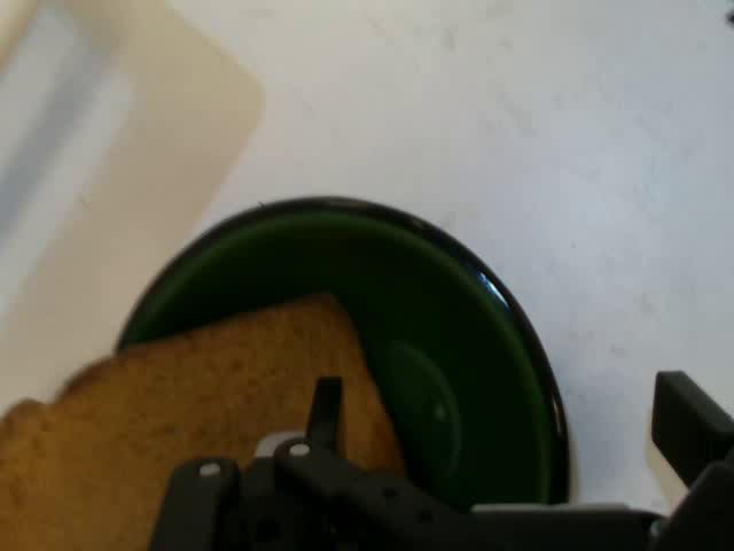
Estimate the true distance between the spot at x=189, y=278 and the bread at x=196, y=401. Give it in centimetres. 4.1 centimeters.
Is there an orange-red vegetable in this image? No.
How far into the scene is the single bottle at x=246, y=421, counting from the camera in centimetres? No single bottle in view, so I can't say.
